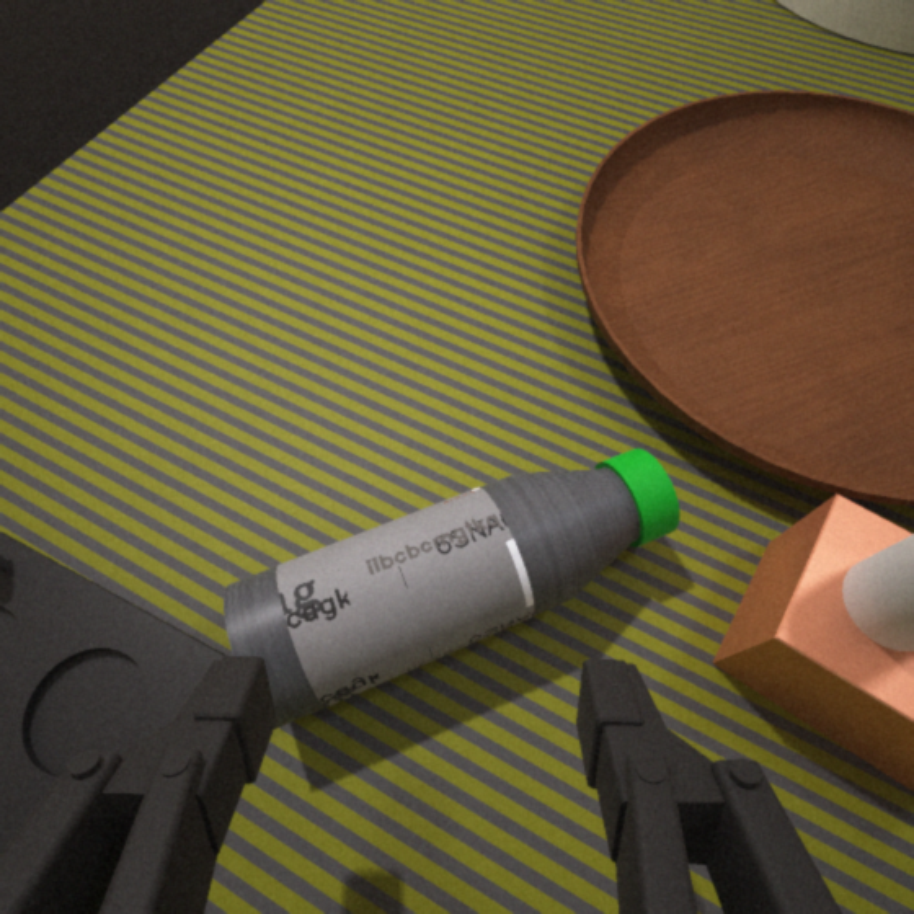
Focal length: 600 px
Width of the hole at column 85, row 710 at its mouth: 0.036 meters
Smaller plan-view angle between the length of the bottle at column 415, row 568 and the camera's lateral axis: 23 deg
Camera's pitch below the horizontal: 63 deg
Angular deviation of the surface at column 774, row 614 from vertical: 0 deg
